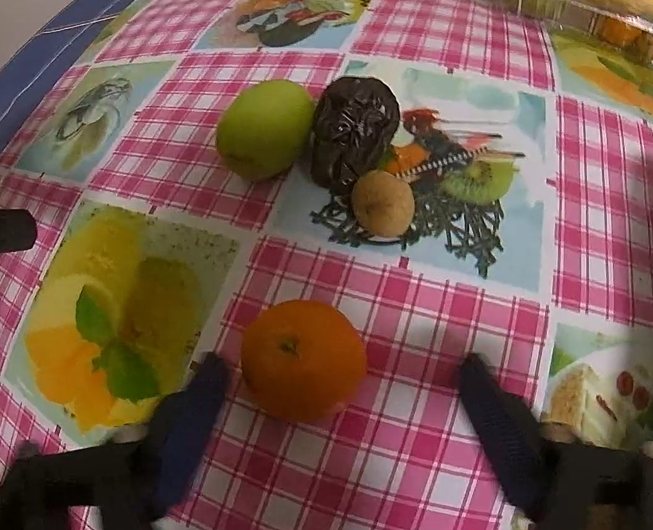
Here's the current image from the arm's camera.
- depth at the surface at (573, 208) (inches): 5.6
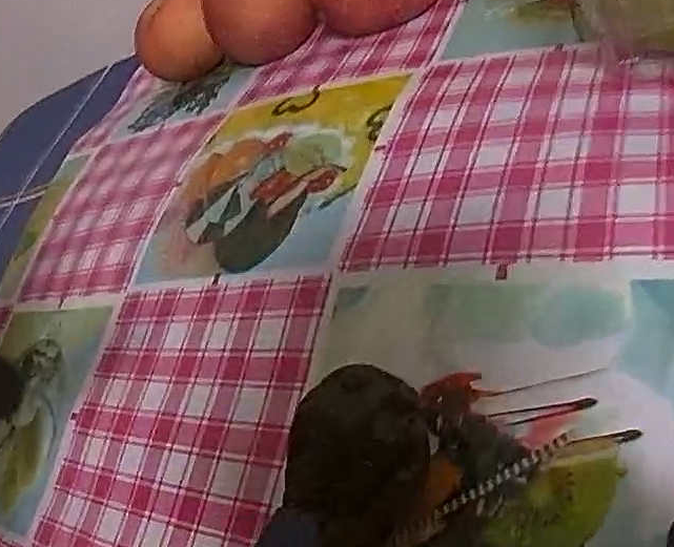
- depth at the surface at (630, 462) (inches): 5.5
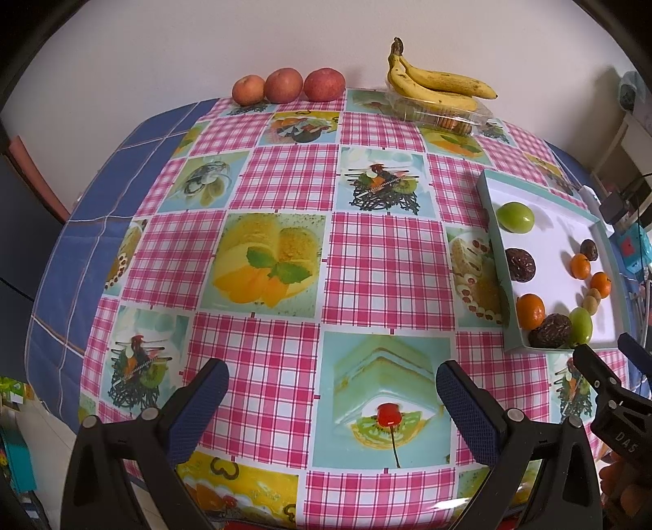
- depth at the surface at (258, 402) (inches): 7.1
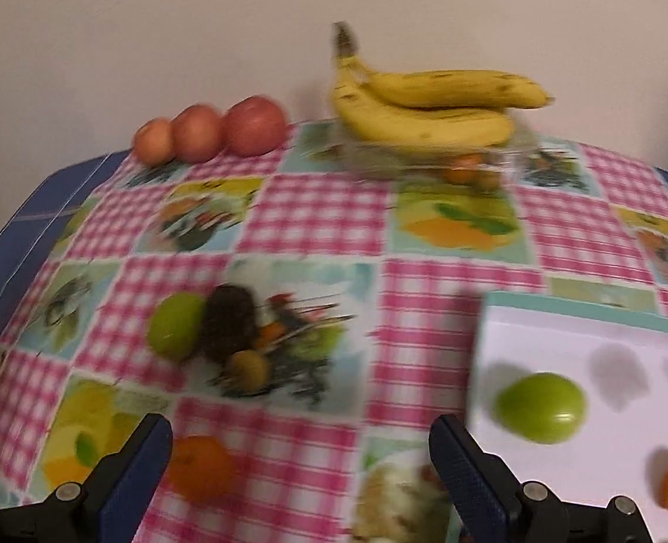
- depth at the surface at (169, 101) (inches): 18.0
